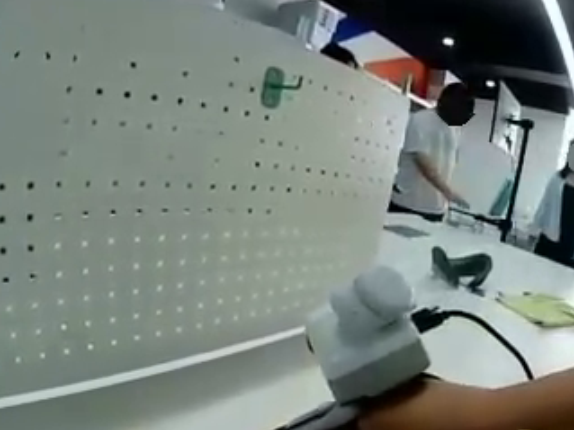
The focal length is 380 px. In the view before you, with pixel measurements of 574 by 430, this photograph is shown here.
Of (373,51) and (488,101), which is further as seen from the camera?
(488,101)

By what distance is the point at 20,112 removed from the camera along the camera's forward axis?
0.24 m

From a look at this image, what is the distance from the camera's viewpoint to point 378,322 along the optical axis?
213 mm

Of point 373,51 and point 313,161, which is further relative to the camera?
point 373,51

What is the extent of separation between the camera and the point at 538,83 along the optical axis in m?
4.64

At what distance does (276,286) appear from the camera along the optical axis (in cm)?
47.1

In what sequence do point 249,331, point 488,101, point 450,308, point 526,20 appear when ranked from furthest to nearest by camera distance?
point 488,101 → point 526,20 → point 450,308 → point 249,331

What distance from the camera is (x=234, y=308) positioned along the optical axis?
0.43 meters

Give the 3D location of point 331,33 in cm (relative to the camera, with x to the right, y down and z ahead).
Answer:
(33.8, -154.5, 294.5)

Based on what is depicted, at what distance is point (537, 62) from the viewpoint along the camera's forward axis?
3845mm

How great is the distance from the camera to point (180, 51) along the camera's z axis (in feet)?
1.03

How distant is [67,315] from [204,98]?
0.23 meters

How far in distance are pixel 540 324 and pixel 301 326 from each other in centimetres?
57.1

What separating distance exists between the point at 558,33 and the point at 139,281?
11.824ft

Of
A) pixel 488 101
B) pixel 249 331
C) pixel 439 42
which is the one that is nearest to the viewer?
pixel 249 331

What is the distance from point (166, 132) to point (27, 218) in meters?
0.14

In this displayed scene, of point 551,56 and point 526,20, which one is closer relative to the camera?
point 526,20

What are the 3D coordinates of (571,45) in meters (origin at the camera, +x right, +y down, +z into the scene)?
(2.497, -1.679, 2.514)

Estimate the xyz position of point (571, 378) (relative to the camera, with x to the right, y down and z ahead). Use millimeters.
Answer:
(166, 91, 161)

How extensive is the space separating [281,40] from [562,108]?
19.756 feet

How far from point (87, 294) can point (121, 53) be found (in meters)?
0.21

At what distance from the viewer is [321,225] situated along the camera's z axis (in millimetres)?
498

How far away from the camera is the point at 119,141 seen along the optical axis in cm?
30.1
